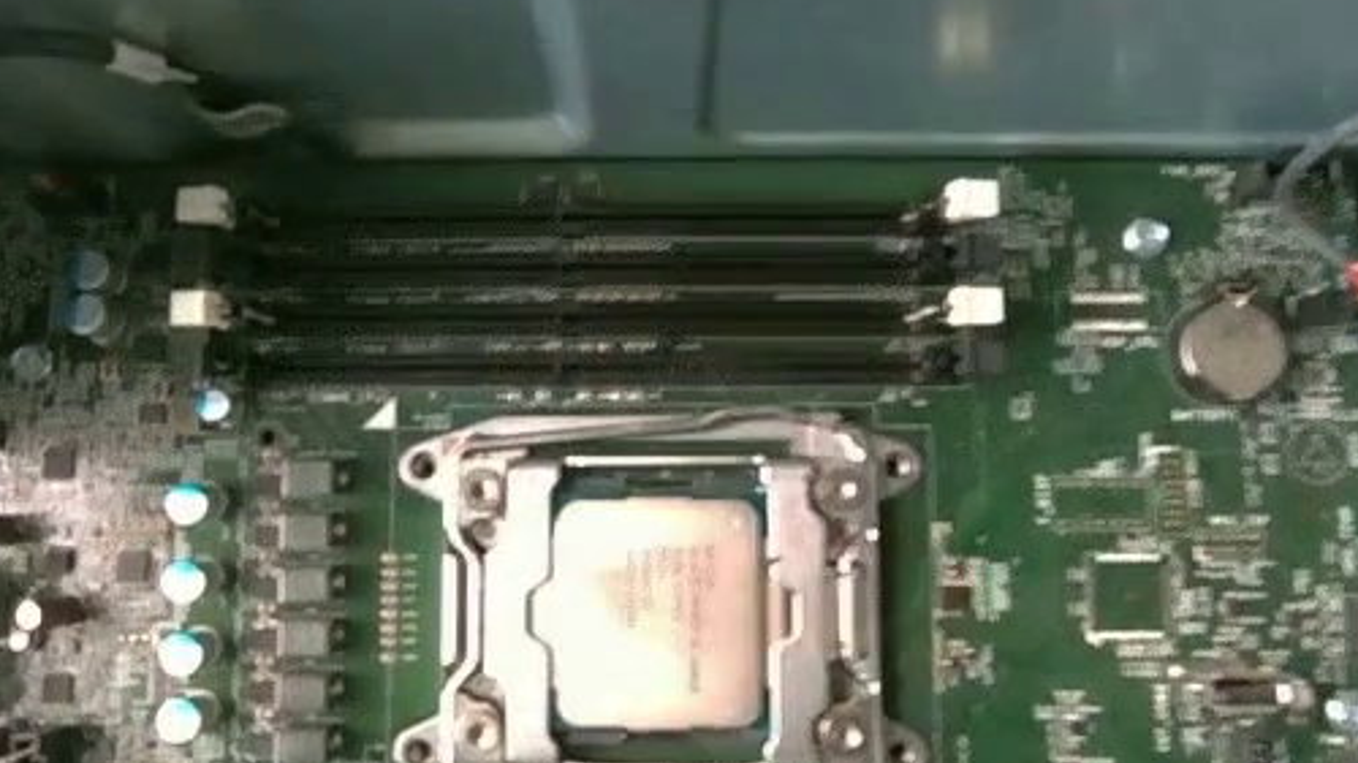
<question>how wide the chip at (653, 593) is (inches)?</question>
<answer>1.7 in</answer>
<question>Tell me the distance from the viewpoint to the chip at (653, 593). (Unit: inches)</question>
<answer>8.0 in</answer>
